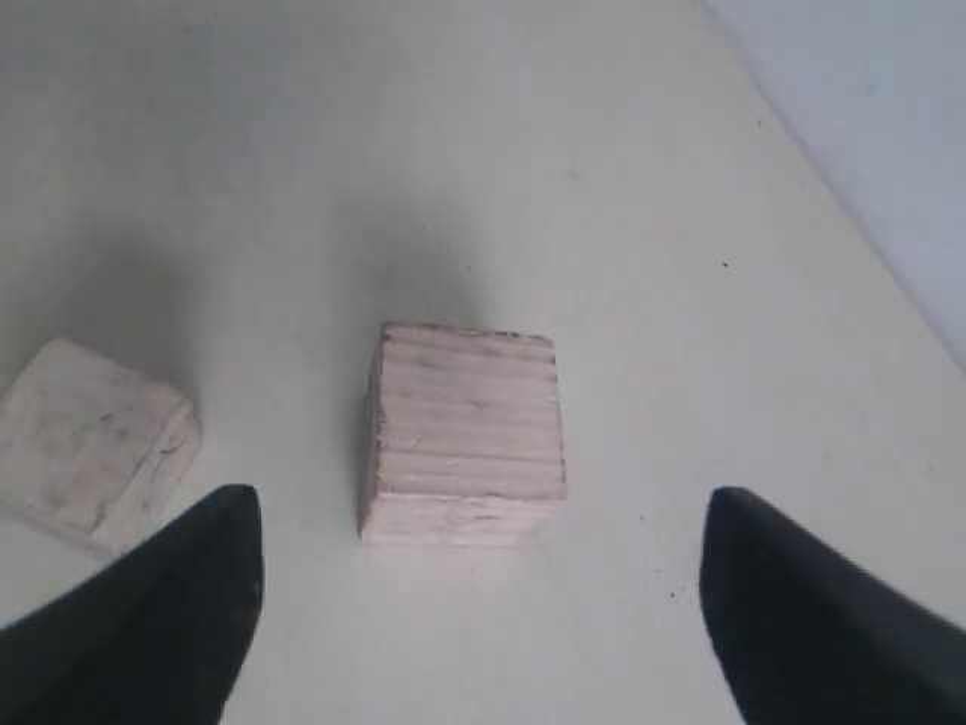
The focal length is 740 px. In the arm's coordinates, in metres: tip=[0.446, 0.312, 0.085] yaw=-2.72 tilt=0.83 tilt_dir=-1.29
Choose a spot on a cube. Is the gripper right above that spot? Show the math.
Cube: at (464, 467)
Spot straight below the gripper: (413, 608)
Offset right in the picture ≈ 0.007 m
Offset up in the picture ≈ 0.028 m
Picture right, in the arm's axes = (cos(yaw), sin(yaw)) = (cos(-2.72), sin(-2.72)) = (-0.912, -0.409)
Picture up, in the arm's axes = (-sin(yaw), cos(yaw)) = (0.409, -0.912)
Move = offset right · picture right + offset up · picture up = 0.007 · (-0.912, -0.409) + 0.028 · (0.409, -0.912) = (0.005, -0.028) m
Target = tip + move = (0.446, 0.312) + (0.005, -0.028) = (0.451, 0.284) m
Length of the move = √(0.005² + (-0.028)²) = 0.028 m
Lined up (within 0.02 m)? 0.028 ≥ 0.02, so no
